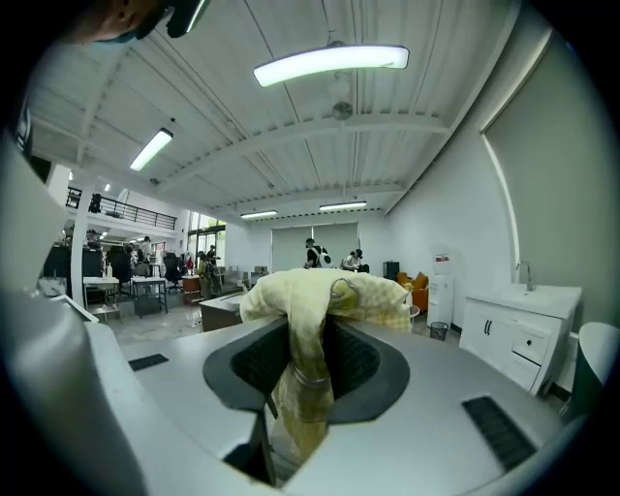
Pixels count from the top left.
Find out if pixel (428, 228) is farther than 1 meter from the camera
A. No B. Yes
B
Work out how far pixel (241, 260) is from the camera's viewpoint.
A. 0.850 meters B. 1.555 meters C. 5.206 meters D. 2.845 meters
C
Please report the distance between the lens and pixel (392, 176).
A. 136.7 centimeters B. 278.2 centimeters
B
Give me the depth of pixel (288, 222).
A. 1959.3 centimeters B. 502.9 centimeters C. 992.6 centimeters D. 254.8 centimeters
B
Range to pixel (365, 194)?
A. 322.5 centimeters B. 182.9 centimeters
A
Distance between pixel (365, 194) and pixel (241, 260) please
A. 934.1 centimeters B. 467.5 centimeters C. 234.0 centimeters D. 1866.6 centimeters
B
